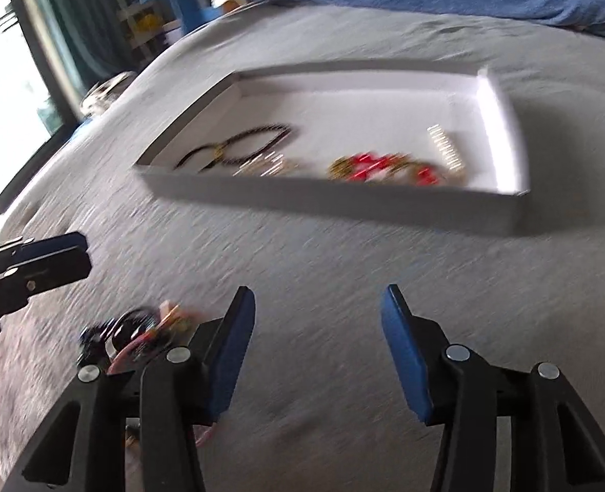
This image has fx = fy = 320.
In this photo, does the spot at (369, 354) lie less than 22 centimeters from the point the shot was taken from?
yes

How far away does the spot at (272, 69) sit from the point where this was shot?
Maybe 32.2 centimeters.

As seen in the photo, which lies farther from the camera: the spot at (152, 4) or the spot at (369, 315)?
The spot at (152, 4) is further.

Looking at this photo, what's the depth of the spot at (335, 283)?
Looks like 17.6 centimeters.

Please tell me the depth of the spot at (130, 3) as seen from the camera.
The camera is 139.3 centimeters from the spot at (130, 3).

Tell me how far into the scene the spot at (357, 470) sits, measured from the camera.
11.1 centimeters, roughly.

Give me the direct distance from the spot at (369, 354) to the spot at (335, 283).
It's about 4.6 centimeters.

